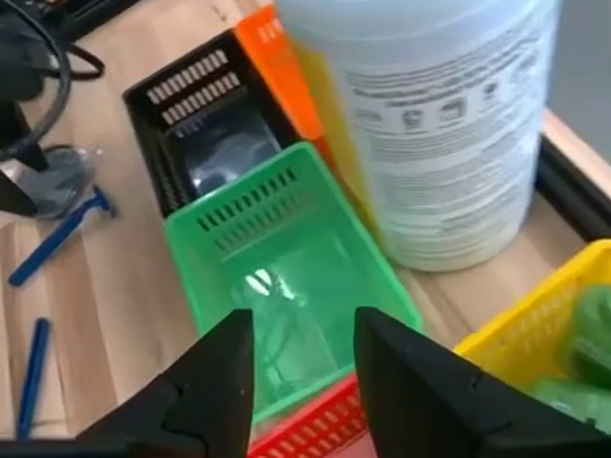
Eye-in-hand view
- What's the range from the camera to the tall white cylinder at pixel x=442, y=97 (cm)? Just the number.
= 19.7
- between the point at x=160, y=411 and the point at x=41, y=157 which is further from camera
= point at x=41, y=157
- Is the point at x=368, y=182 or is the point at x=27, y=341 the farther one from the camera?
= point at x=27, y=341
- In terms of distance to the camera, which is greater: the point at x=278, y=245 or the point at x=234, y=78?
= point at x=234, y=78
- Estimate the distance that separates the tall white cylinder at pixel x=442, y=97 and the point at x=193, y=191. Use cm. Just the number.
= 26.8
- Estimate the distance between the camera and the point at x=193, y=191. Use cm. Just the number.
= 42.2
